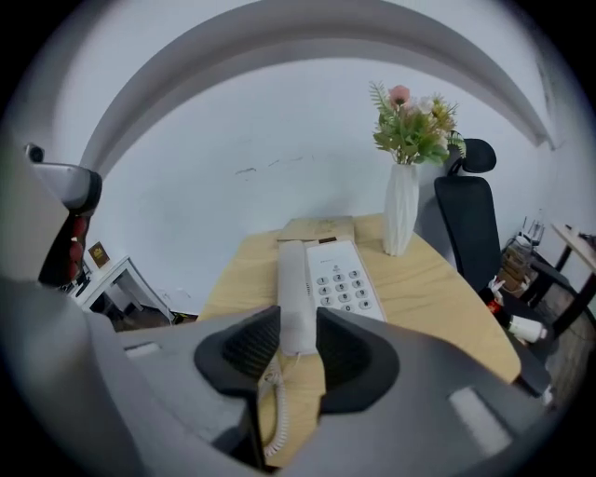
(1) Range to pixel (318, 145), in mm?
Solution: 425
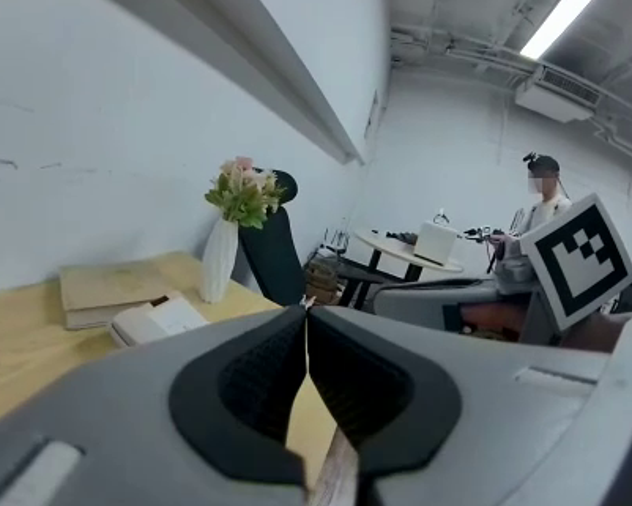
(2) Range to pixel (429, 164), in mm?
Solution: 3232
